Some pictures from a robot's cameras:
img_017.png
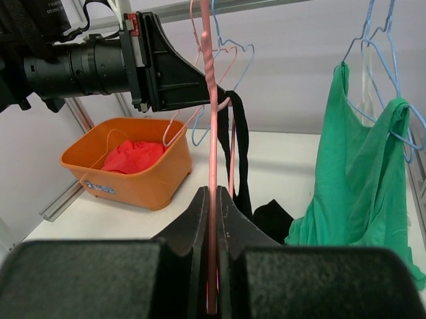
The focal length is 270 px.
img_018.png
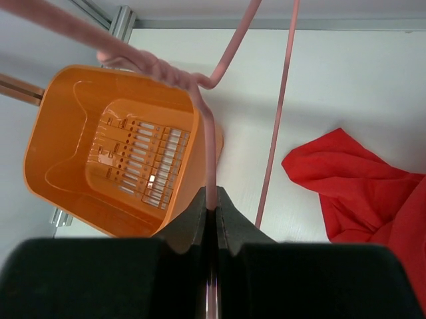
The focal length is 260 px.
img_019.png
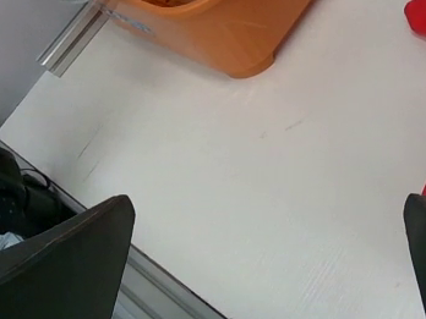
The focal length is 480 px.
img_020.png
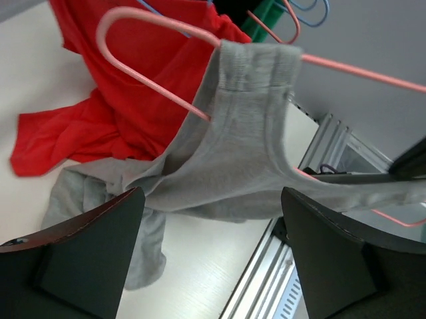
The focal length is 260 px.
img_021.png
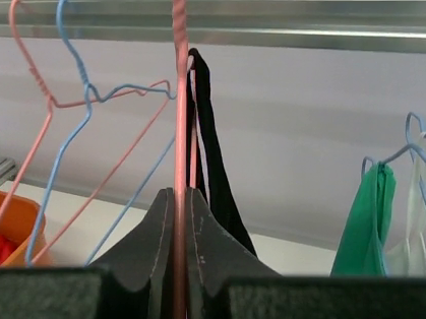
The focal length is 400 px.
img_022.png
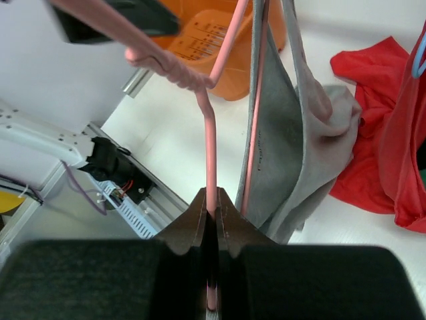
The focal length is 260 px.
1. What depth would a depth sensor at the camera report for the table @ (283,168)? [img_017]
841 mm
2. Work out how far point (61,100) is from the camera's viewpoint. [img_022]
788 mm
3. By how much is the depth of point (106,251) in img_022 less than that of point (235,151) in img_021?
694 mm
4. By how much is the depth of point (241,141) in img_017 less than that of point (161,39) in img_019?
350 mm
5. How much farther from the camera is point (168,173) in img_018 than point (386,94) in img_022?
112 mm
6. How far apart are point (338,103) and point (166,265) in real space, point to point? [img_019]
286 mm
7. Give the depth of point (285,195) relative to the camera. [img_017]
753 mm
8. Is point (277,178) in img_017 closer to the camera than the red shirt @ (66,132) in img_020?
No
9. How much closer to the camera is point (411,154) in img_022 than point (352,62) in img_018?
199 mm
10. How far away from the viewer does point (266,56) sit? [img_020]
154 mm
